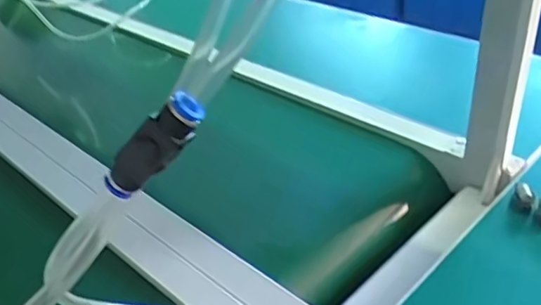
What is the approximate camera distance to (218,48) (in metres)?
1.477

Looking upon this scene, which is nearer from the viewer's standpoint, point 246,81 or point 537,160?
point 537,160

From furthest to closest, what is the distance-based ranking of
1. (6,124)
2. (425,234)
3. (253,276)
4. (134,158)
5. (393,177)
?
(6,124) → (393,177) → (425,234) → (253,276) → (134,158)

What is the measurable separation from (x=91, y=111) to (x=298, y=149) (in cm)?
96.1

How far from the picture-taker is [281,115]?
36.05 inches

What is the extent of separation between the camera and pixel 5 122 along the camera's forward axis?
89.8 cm

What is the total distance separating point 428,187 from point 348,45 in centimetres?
42.9

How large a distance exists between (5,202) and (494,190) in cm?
62.5

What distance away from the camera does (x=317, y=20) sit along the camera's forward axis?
3.839 ft

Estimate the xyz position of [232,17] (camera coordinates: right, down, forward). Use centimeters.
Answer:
(-9.5, -34.2, 142.7)

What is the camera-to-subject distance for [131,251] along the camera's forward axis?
627 mm

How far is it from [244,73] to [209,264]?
0.431m

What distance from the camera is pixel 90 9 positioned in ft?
4.325

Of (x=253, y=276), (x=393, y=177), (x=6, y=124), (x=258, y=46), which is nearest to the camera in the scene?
(x=253, y=276)

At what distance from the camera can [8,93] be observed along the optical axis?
222.9 centimetres

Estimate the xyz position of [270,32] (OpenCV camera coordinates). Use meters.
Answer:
(0.001, -0.276, 1.298)

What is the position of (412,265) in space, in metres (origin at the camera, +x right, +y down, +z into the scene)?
(0.153, 0.121, 0.606)

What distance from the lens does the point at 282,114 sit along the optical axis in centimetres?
91.3

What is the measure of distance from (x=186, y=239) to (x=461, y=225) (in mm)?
316

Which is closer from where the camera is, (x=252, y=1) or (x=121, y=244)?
(x=121, y=244)

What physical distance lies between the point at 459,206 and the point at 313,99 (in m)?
0.302

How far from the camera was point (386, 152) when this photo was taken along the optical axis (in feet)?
2.539

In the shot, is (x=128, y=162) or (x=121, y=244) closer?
(x=128, y=162)
